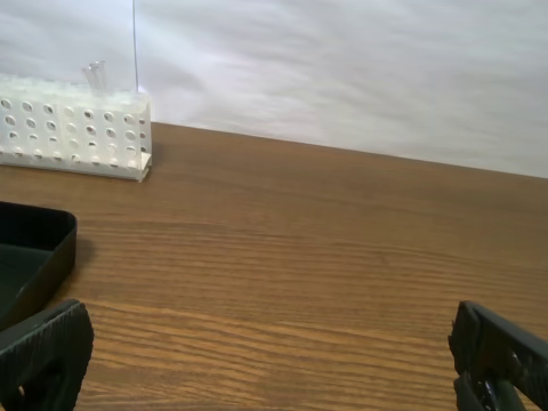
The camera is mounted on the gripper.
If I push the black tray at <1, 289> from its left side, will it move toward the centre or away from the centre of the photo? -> Toward the centre
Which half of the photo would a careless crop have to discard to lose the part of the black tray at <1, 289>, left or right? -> Left
